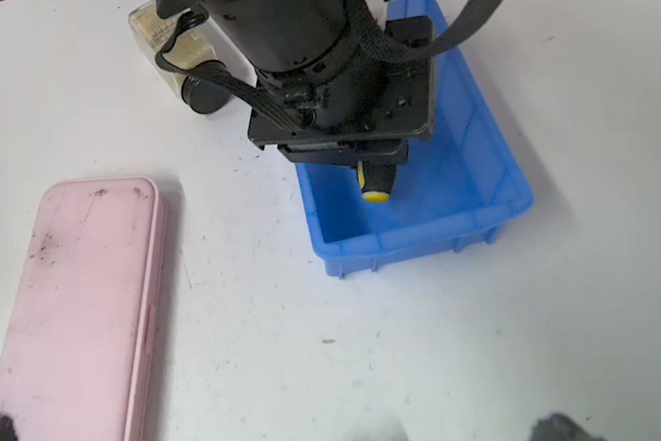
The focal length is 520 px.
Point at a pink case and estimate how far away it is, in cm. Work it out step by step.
Location: (82, 327)
Endpoints: (3, 348), (150, 364)
Apparent span = √((150 − 3)² + (364 − 348)²) = 148 px
Physical span ≈ 9.3 cm
Depth = focal length × physical span / apparent span = 520 × 9.3 / 148 = 32.7 cm
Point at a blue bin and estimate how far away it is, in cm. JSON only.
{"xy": [462, 188], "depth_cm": 37.4}
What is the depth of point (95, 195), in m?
0.37
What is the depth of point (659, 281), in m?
0.33
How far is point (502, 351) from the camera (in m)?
0.32
